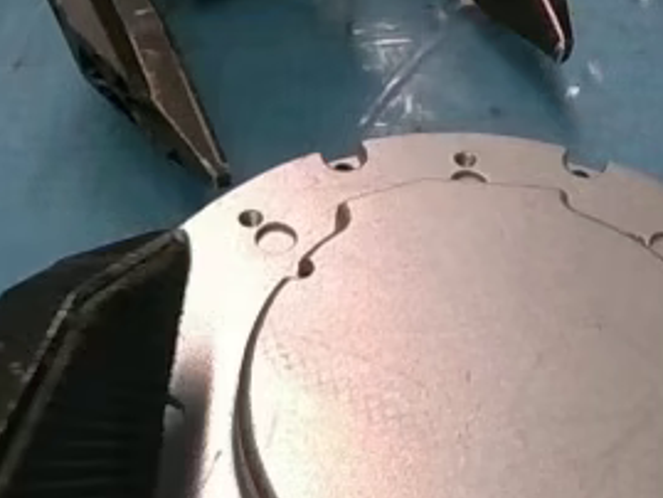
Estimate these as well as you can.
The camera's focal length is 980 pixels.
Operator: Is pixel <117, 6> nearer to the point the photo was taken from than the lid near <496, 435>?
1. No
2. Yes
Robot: 1
